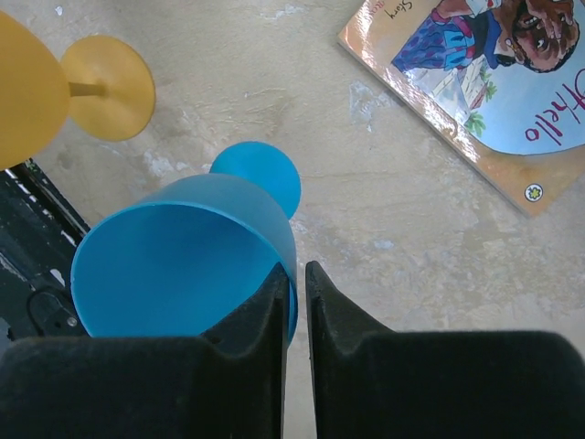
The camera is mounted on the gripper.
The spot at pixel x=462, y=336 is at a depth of 3.4 centimeters.
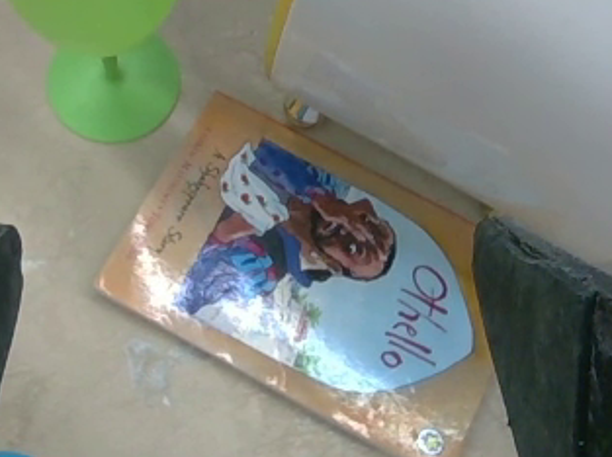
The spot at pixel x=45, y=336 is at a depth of 38.6 centimeters.
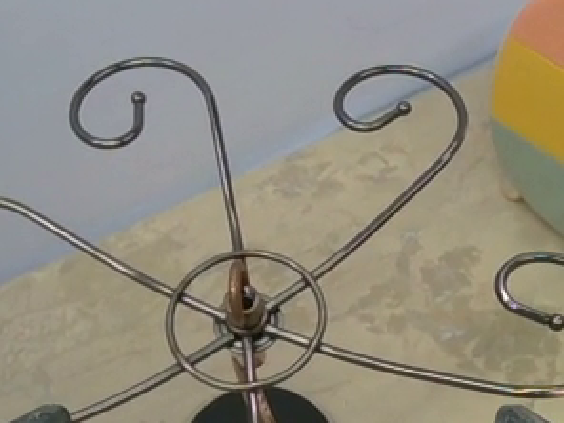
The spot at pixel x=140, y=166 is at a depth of 66.8 centimeters.
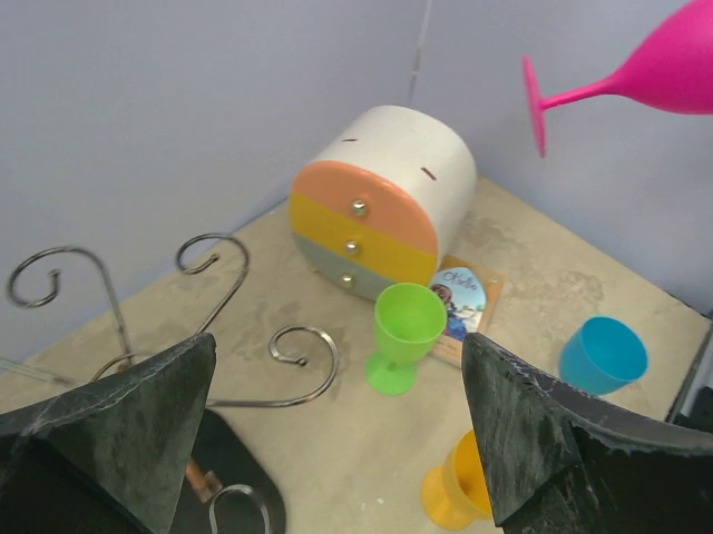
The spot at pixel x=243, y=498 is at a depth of 50.0 centimeters.
